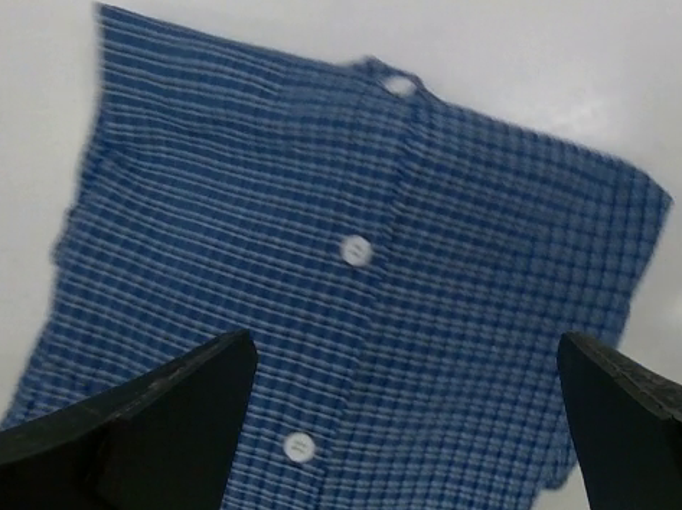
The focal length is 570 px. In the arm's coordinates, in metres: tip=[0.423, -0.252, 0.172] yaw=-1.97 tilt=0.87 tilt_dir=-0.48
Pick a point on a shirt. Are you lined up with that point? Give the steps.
Shirt: at (404, 245)
Going straight down, the gripper lands at: (390, 309)
Error right in the picture ≈ 0.006 m
Error up in the picture ≈ 0.029 m
Picture right, in the arm's axes = (cos(yaw), sin(yaw)) = (cos(-1.97), sin(-1.97)) = (-0.389, -0.921)
Picture up, in the arm's axes = (-sin(yaw), cos(yaw)) = (0.921, -0.389)
Move = error right × picture right + error up × picture up = 0.006 × (-0.389, -0.921) + 0.029 × (0.921, -0.389) = (0.024, -0.017) m
Target = tip + move = (0.423, -0.252) + (0.024, -0.017) = (0.447, -0.269) m
Length of the move = √(0.024² + (-0.017)²) = 0.029 m
Lined up (within 0.02 m)? 0.029 ≥ 0.02, so no
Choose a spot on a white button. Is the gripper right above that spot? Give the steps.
White button: at (299, 444)
Going straight down, the gripper lands at: (390, 309)
Error right in the picture ≈ -0.041 m
Error up in the picture ≈ -0.060 m
Picture right, in the arm's axes = (cos(yaw), sin(yaw)) = (cos(-1.97), sin(-1.97)) = (-0.389, -0.921)
Picture up, in the arm's axes = (-sin(yaw), cos(yaw)) = (0.921, -0.389)
Move = error right × picture right + error up × picture up = -0.041 × (-0.389, -0.921) + (-0.060) × (0.921, -0.389) = (-0.039, 0.061) m
Target = tip + move = (0.423, -0.252) + (-0.039, 0.061) = (0.384, -0.191) m
Length of the move = √((-0.039)² + 0.061²) = 0.072 m
Lined up (within 0.02 m)? 0.072 ≥ 0.02, so no
